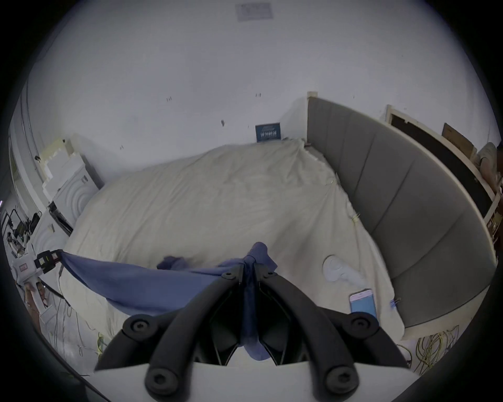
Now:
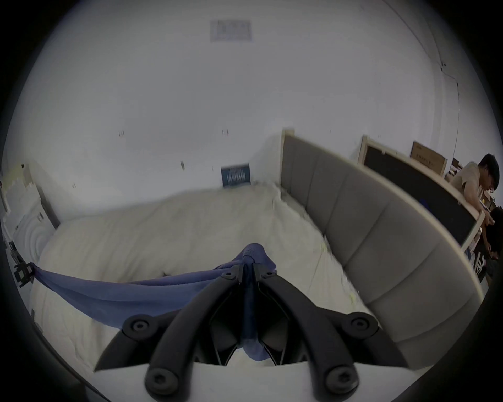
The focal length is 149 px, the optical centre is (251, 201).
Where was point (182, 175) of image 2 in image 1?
[221, 132]
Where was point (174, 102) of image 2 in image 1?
[213, 73]
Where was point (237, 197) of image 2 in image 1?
[268, 147]
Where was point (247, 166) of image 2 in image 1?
[277, 124]
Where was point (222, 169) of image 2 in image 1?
[256, 126]
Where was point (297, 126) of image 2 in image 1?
[320, 90]
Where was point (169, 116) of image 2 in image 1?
[210, 84]
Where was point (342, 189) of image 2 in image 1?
[346, 129]
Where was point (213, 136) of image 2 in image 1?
[247, 99]
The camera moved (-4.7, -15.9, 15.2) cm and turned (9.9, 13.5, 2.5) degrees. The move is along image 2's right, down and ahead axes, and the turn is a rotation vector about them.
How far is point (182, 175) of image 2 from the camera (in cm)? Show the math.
In image 1: (221, 132)
Lens distortion: too large to triangulate
Estimated depth ≈ 82.7 cm
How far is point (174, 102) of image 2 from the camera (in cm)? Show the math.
In image 1: (213, 73)
Lens distortion: too large to triangulate
Estimated depth ≈ 59.6 cm
